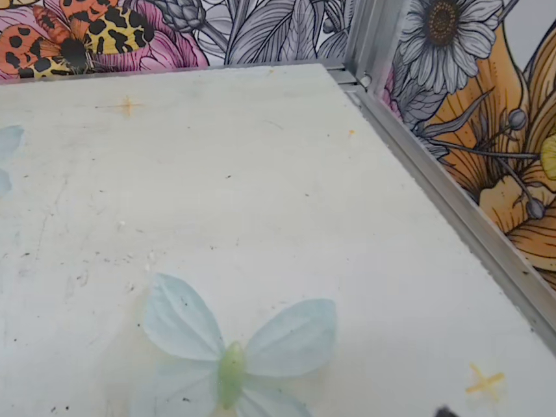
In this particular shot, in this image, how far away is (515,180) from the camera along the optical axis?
36.9cm

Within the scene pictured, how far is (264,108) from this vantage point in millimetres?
383

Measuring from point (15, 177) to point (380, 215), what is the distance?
25.2 cm

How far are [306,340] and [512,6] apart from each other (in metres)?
0.284

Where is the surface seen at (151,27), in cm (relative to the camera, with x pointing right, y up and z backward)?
(-12.9, 17.0, -41.6)

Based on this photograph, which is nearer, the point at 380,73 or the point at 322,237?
the point at 322,237

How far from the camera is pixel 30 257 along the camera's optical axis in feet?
0.782

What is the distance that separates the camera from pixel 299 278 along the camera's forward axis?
0.262 meters

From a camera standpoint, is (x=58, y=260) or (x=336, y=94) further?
(x=336, y=94)

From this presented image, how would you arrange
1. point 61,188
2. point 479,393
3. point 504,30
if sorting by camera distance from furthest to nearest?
1. point 504,30
2. point 61,188
3. point 479,393

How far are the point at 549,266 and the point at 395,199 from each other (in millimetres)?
123

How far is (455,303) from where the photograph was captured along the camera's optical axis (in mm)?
266

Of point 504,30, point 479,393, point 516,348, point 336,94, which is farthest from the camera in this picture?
point 336,94

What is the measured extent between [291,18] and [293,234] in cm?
27.1

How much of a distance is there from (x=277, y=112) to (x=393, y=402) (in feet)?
0.773

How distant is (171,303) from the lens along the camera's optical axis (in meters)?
0.235

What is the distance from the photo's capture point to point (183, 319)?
0.229m

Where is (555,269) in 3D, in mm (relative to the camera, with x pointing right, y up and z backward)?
(191, -39, -347)

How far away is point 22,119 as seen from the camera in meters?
0.324

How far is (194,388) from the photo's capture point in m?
0.206

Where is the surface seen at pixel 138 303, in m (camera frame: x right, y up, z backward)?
(-0.077, -0.048, -0.231)

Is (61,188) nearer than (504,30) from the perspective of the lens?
Yes

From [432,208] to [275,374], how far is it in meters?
0.166
